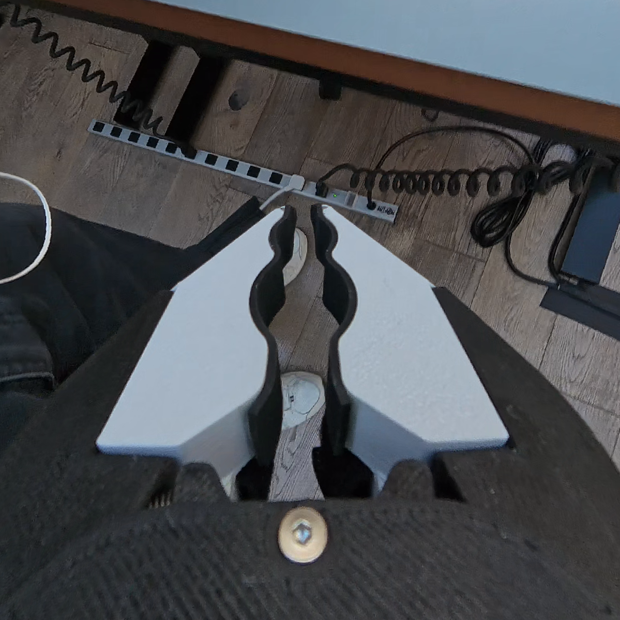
Prompt: From the camera's viewpoint, is the spot at (191, 563) closer in than the spot at (479, 129)? Write 1 for yes and 0 for no.
Response: 1

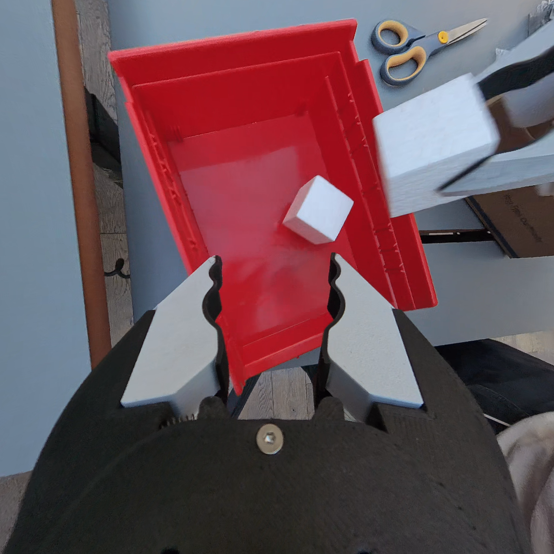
Prompt: From the camera's viewpoint, is the spot at (520, 166) closer in than the spot at (308, 39)? Write 1 for yes and 0 for no.
Response: 1

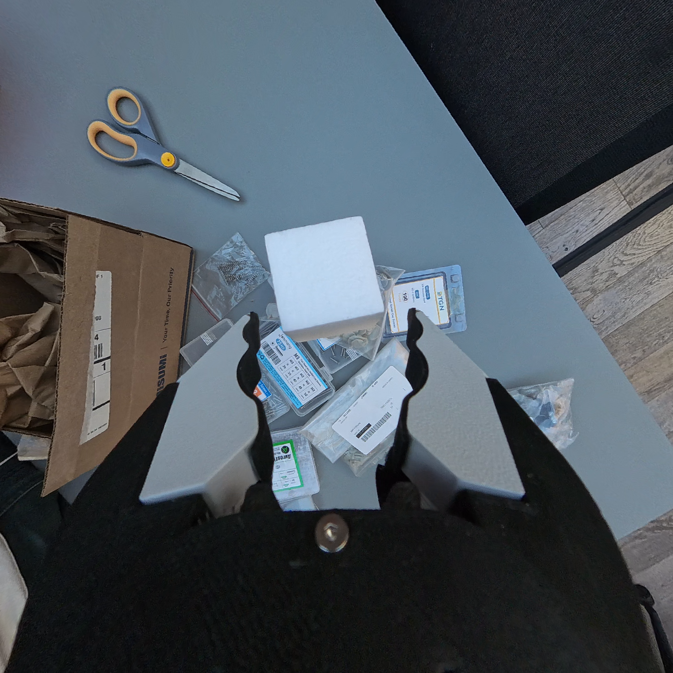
Prompt: From the camera's viewpoint, is the spot at (60, 220) closer in than the spot at (67, 364)? Write 1 for yes and 0 for no.
Response: 0

